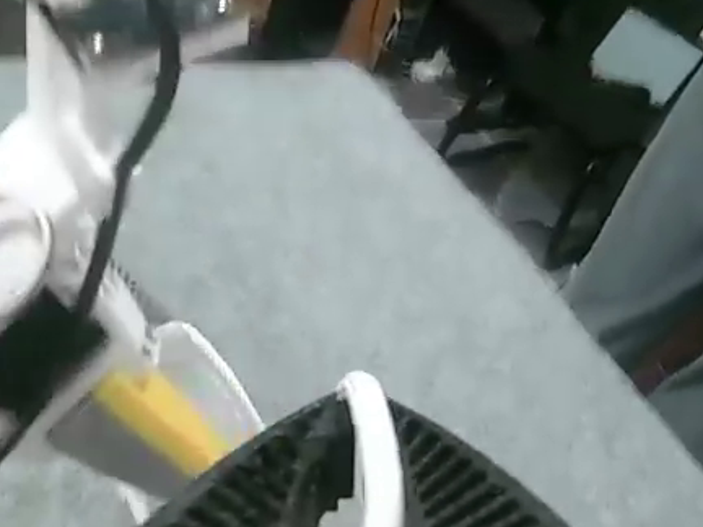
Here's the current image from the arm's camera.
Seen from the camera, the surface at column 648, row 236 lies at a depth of 37 in.
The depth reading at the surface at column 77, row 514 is 15 in.
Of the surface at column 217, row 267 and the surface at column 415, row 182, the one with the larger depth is the surface at column 415, row 182.
